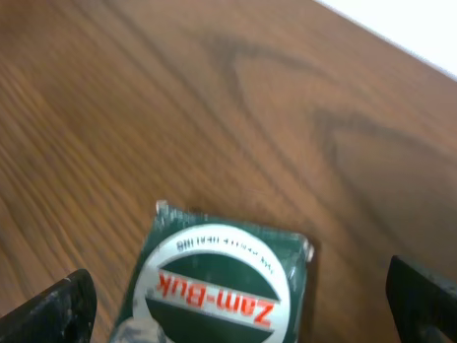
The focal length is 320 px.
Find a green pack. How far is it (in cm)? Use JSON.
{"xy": [217, 286], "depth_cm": 11.6}
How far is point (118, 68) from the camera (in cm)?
20.3
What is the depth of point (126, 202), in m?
0.156
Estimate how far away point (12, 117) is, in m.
0.179
